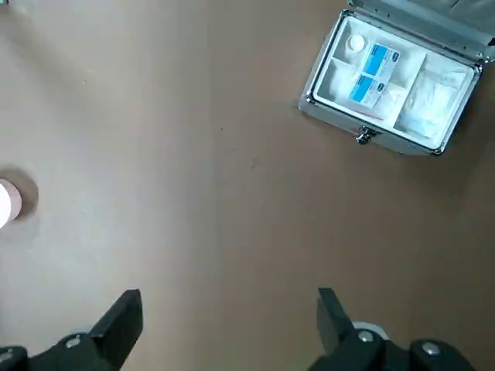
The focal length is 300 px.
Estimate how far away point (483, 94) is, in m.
0.595
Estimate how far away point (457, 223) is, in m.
0.623
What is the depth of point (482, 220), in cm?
62.1
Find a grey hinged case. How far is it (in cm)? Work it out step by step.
Pixel: (396, 73)
Opposite edges: (309, 77), (479, 77)
Size in the image = 479 - 309 = 170 px
Real size ≈ 27.5 cm
Distance = focal length × real size / size in the image = 300 × 27.5 / 170 = 48.5 cm
